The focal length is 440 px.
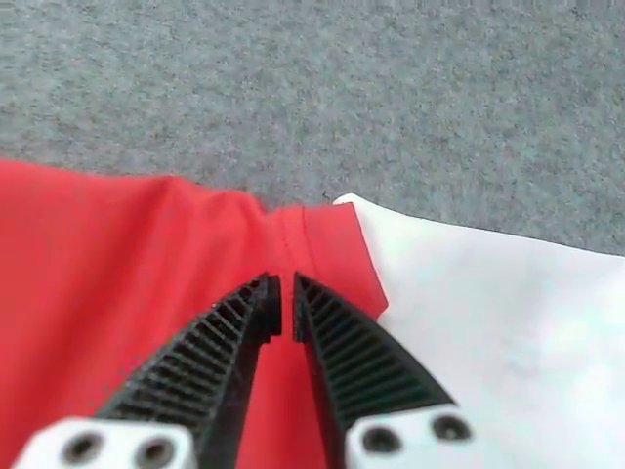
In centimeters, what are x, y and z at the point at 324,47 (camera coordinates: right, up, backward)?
(1.0, 9.9, -24.3)

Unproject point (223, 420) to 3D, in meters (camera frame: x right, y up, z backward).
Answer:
(-0.017, -0.038, -0.089)

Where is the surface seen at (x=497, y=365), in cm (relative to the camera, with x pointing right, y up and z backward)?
(7.7, -5.6, -18.1)

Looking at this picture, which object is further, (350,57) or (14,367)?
(350,57)

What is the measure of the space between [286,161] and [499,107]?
0.437 feet

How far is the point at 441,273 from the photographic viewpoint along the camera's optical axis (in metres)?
0.19

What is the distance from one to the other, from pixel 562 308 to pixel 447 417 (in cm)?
14.4

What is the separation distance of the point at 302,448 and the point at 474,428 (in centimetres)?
8.6

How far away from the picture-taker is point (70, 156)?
7.43 inches

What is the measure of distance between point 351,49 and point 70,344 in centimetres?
19.8

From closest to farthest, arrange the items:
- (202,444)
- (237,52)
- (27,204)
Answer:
(202,444)
(27,204)
(237,52)

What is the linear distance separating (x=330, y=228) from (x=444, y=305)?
6.1cm

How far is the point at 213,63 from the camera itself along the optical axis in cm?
22.2

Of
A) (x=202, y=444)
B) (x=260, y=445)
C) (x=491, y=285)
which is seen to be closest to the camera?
(x=202, y=444)

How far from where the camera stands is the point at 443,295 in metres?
0.18

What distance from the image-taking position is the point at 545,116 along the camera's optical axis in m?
0.26

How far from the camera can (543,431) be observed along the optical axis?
17.4 cm

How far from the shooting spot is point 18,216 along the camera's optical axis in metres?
0.16

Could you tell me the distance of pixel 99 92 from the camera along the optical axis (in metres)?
0.20

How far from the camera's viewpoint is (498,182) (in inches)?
9.33

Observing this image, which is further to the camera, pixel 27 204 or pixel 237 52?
pixel 237 52

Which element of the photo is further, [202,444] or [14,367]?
[14,367]

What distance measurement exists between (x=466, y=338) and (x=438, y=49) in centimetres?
17.0
